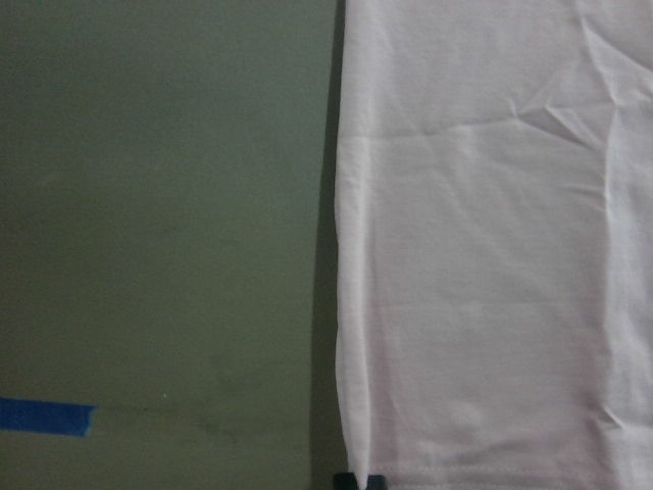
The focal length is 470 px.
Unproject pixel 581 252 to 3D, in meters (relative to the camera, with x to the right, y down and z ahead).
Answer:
(0.094, 0.002, 0.175)

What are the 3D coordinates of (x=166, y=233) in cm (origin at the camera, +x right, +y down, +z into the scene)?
(-5.5, -0.5, 16.3)

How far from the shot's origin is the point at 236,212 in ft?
0.544

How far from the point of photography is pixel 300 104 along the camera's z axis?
0.561 feet

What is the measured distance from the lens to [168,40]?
6.64 inches

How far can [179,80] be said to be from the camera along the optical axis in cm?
16.8

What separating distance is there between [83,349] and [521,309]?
15.3cm

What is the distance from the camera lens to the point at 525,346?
0.562ft

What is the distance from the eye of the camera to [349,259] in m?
0.168

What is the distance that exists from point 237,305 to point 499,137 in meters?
0.113

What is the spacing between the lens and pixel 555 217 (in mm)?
175

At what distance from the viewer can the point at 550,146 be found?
177 mm

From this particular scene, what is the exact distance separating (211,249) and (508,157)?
0.113 m

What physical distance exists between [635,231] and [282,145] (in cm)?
13.5

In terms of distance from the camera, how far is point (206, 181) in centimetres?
16.6

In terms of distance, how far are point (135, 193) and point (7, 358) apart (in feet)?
0.224

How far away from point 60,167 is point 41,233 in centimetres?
2.3

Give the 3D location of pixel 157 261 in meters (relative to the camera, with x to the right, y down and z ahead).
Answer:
(-0.058, 0.005, 0.162)
